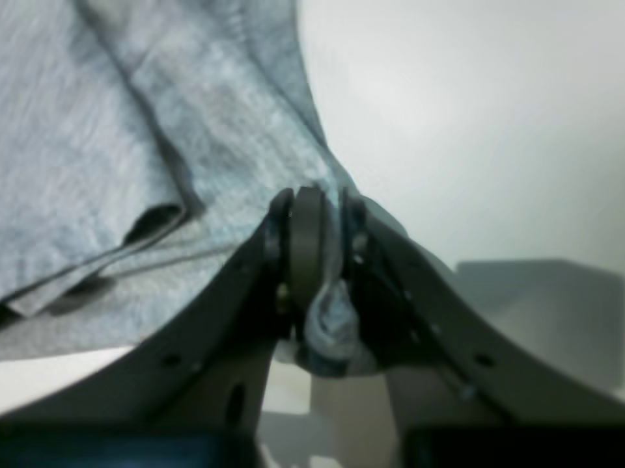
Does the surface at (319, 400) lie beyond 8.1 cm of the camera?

Yes

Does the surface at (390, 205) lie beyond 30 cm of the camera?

No

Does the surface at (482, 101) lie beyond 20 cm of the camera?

No

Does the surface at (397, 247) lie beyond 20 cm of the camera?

No

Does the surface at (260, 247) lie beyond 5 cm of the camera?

Yes

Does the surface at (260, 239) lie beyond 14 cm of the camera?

No

